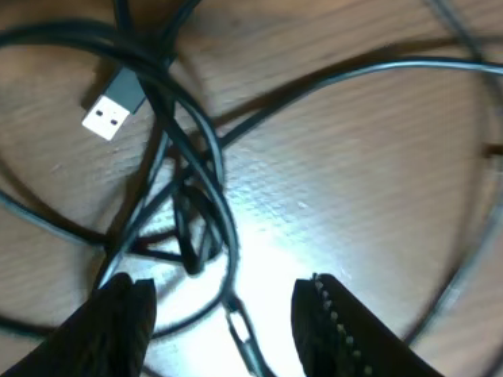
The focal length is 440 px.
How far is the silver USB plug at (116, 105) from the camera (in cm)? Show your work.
Actual size ≈ 1.3 cm
Opposite edges: (101, 94), (131, 116)
Apparent size = √((131 − 101)² + (116 − 94)²) = 37 px
Distance from the camera = focal length × actual size ÷ apparent size = 440 × 1.3 ÷ 37 = 15.5 cm
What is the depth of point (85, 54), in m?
0.154
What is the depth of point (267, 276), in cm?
18.9
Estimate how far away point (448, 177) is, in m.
0.191
